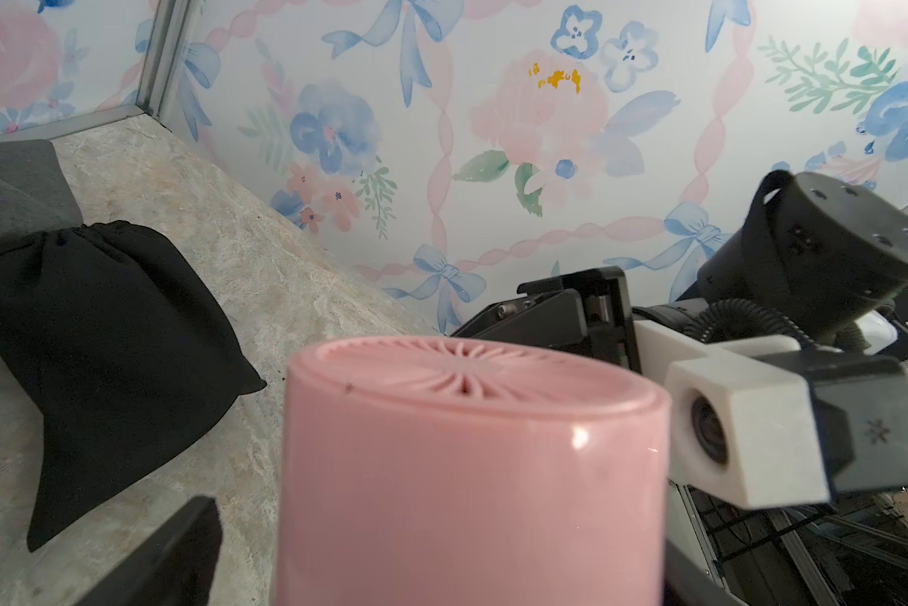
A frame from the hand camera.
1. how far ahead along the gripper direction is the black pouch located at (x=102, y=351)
0.174 metres
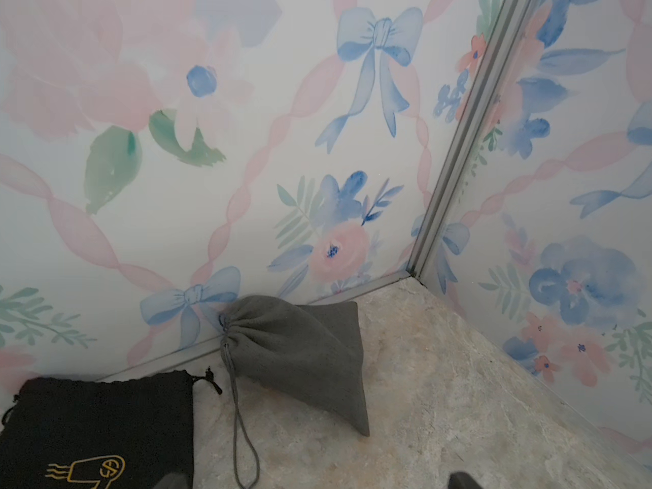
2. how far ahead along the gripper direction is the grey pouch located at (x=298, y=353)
0.291 metres
